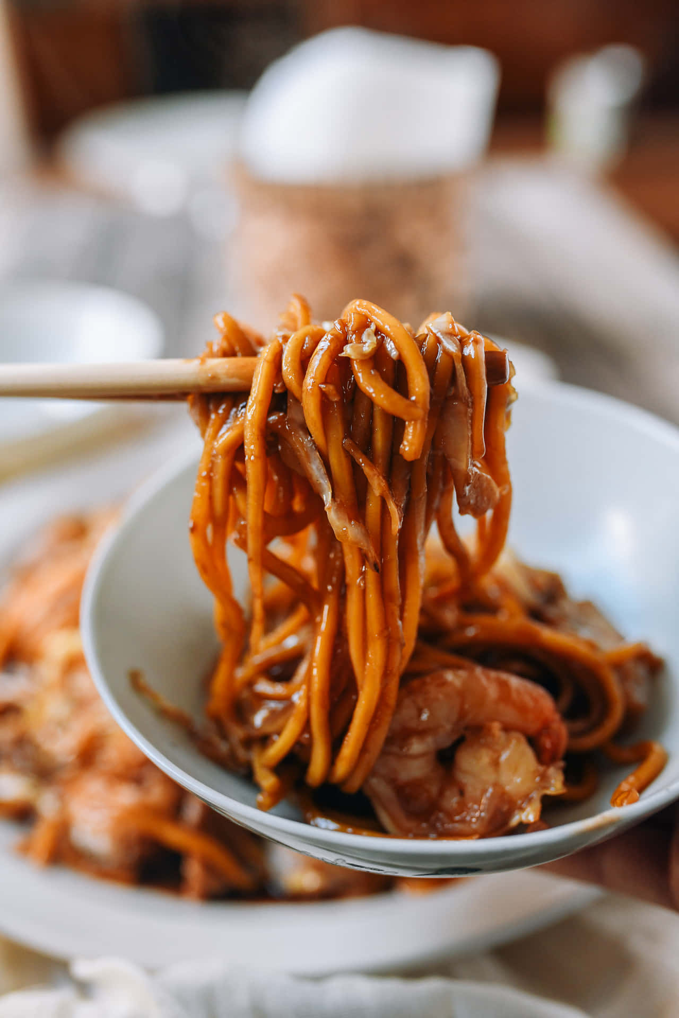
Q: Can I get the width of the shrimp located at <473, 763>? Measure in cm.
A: 4.6
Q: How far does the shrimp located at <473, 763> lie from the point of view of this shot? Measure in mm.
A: 261
